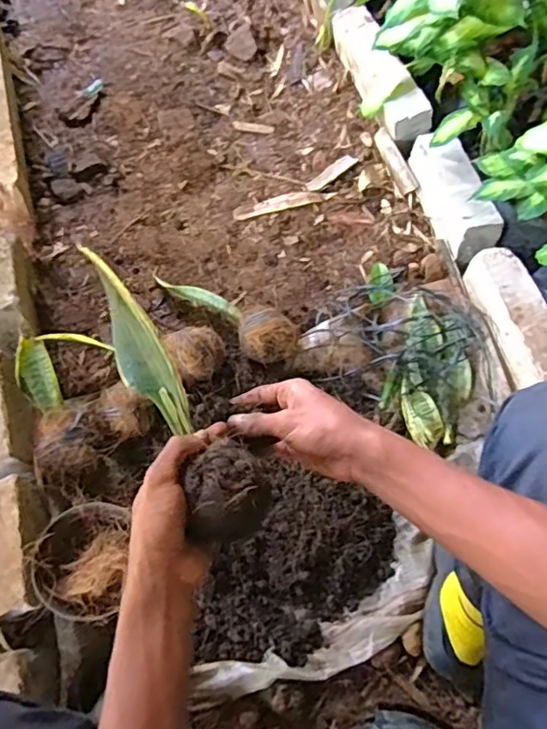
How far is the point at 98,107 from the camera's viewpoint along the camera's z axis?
1.363m

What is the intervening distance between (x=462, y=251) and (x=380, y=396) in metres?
0.323

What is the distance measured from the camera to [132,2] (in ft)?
5.111

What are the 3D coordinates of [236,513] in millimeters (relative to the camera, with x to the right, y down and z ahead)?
(-28, 113, 451)

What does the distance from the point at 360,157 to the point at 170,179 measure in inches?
16.70

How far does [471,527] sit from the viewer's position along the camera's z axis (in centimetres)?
44.2

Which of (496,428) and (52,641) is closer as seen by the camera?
(496,428)

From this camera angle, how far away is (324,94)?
1.381 metres

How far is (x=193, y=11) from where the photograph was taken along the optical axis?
58.87 inches

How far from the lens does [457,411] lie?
102.4 centimetres

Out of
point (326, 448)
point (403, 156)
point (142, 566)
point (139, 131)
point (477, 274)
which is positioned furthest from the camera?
point (139, 131)

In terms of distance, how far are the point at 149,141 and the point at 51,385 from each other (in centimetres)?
67.6

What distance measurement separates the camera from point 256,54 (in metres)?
1.446

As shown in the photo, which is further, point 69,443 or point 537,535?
point 69,443

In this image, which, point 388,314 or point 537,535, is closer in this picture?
point 537,535

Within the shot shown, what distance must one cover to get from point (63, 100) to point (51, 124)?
8.4cm

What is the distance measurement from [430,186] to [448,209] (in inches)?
2.74

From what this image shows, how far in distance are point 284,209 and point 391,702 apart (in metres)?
0.911

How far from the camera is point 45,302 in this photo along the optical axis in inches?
44.17

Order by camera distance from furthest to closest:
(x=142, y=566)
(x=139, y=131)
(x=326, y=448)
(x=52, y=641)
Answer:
(x=139, y=131) > (x=52, y=641) > (x=326, y=448) > (x=142, y=566)

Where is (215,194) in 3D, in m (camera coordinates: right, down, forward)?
(-0.128, -0.375, 1.277)

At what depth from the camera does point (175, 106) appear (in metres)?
1.378

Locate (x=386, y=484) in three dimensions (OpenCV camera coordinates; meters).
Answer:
(0.091, 0.097, 0.474)
